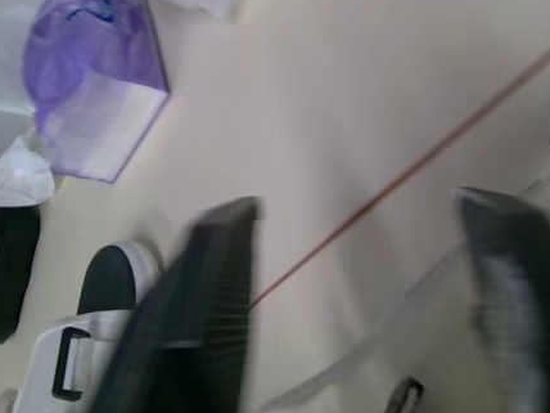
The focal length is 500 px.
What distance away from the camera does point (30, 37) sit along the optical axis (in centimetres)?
34.9

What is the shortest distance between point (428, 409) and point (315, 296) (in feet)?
0.201

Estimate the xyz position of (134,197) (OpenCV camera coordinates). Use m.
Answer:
(-0.092, -0.006, 0.342)

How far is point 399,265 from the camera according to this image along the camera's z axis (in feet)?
0.549

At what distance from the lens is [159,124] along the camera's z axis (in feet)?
1.071

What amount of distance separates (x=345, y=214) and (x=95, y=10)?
24.4cm

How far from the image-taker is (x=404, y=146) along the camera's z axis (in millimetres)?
172

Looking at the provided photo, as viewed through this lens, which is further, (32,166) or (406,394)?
(32,166)

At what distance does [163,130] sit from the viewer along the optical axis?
0.321m

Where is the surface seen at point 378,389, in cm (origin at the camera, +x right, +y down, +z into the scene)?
(3.4, 6.0, 16.7)

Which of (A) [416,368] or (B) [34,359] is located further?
(B) [34,359]

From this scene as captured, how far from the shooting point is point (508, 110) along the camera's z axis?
14.2 centimetres

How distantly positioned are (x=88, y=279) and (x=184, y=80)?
13.5cm

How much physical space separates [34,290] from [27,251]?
3.7 centimetres

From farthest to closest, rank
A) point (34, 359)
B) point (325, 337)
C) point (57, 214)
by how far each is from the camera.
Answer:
1. point (57, 214)
2. point (34, 359)
3. point (325, 337)

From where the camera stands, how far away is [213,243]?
82mm

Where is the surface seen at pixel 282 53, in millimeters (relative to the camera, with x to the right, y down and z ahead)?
(3, -72, 234)

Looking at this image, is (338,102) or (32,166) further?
(32,166)

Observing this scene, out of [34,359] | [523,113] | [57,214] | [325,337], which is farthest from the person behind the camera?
[57,214]

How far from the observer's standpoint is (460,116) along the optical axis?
0.155m

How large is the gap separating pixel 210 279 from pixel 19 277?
0.480 m

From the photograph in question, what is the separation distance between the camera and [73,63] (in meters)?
0.326

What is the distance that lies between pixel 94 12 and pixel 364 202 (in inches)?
9.77
